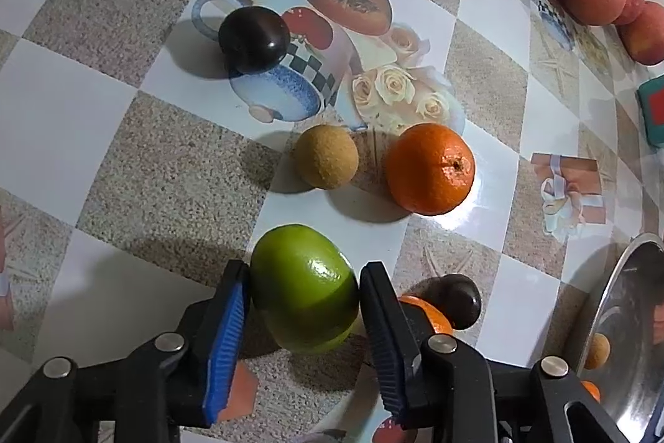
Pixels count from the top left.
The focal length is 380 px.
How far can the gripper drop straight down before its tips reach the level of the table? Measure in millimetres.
22 millimeters
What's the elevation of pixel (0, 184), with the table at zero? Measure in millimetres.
0 millimeters
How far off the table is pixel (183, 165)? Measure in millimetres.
0 millimeters
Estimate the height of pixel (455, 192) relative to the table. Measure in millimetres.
30 millimeters
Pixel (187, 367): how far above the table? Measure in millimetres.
66 millimeters
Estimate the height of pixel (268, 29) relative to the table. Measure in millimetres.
22 millimeters
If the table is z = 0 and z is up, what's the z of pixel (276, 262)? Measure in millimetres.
37 millimeters
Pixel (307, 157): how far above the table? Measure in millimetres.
15 millimeters
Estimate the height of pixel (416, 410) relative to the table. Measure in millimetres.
90 millimeters
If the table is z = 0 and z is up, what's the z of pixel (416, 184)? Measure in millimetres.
24 millimeters
